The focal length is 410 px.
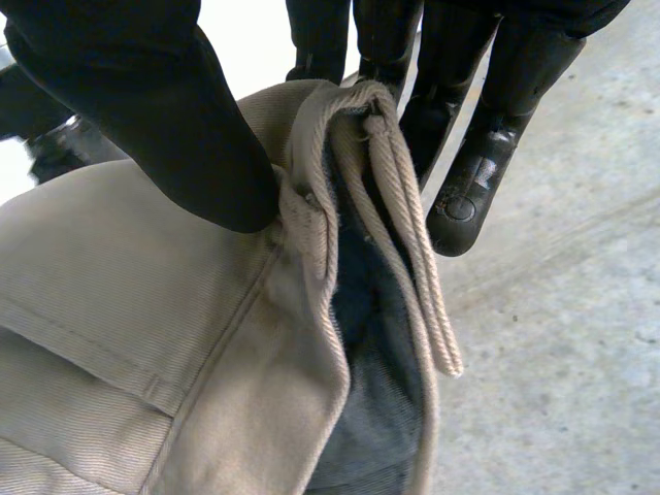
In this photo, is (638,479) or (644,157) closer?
(638,479)

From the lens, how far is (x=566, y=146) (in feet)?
2.380

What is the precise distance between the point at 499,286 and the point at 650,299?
0.212m

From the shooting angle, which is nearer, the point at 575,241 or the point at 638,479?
the point at 638,479

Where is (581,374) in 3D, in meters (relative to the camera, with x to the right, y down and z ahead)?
(0.389, 0.200, 0.614)

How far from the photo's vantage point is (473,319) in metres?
0.699

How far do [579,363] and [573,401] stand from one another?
2.26 inches

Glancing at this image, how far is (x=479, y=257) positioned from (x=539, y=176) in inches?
7.20

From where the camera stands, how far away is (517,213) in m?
0.723

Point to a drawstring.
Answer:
(411, 237)

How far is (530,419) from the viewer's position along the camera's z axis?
621mm

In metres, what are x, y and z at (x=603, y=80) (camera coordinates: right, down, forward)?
(0.508, -0.299, 0.736)

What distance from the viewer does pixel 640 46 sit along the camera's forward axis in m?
0.730

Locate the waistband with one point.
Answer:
[308, 195]

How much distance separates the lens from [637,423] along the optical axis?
57.1 centimetres

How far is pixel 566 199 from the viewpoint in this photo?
69.8 cm

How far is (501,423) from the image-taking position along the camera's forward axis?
0.635 meters

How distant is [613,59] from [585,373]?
0.570 m

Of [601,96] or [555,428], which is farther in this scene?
[601,96]
